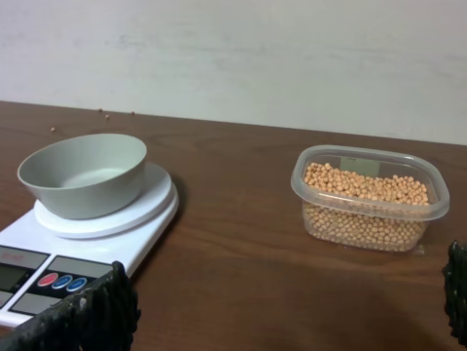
the bowl at x=82, y=175 less than 50 cm from the end effector fingertips
Options: Yes | No
Answer: Yes
Can you tell me the distance from the gripper's fingers to the white scale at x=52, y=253?
Options: 8.2 cm | 30.0 cm | 12.6 cm | 19.5 cm
Answer: 30.0 cm
